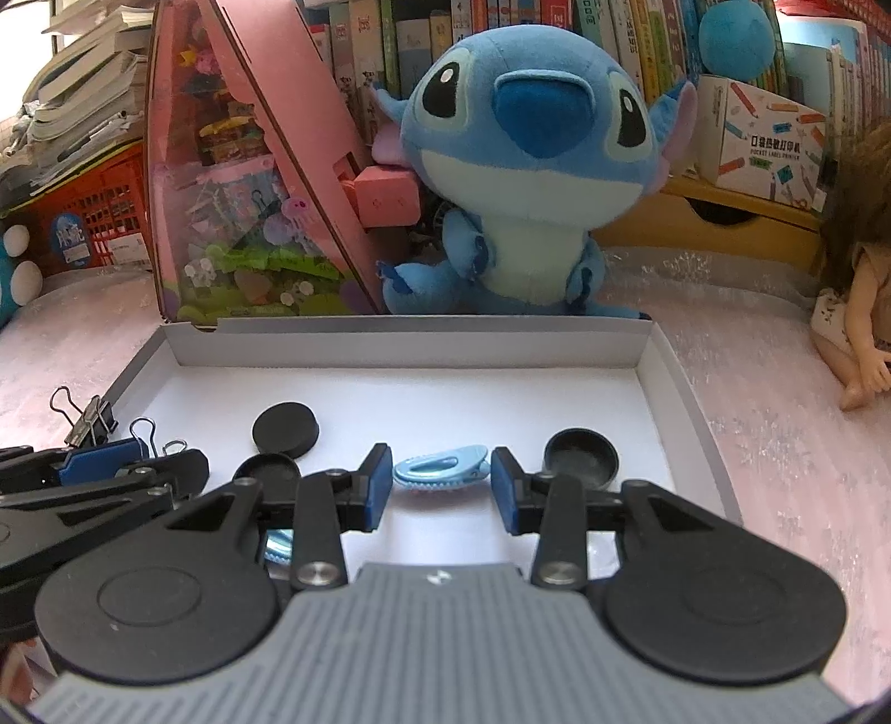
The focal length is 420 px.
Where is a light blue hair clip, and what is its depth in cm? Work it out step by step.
Location: (442, 473)
Opposite edges: (439, 452), (447, 488)
Size in pixels = sqrt((447 - 439)^2 + (488 - 452)^2) = 37 px
Physical size ≈ 1.4 cm
Distance = focal length * physical size / size in pixels = 420 * 1.4 / 37 = 15.9 cm
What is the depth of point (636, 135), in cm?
17.7
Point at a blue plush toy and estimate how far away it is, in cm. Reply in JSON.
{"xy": [535, 167], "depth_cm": 18.0}
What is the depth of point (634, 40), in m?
0.254
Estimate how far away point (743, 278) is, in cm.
27.7
